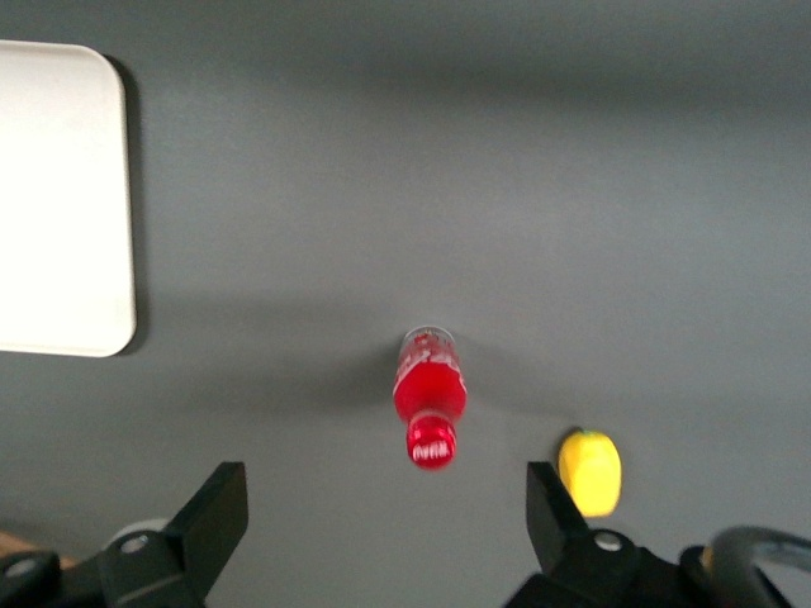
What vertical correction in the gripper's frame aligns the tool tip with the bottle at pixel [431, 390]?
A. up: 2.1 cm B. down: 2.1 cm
B. down: 2.1 cm
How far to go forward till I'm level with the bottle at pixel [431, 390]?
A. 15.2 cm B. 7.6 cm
A. 15.2 cm
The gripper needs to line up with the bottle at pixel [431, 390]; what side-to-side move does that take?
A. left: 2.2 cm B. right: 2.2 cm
B. right: 2.2 cm
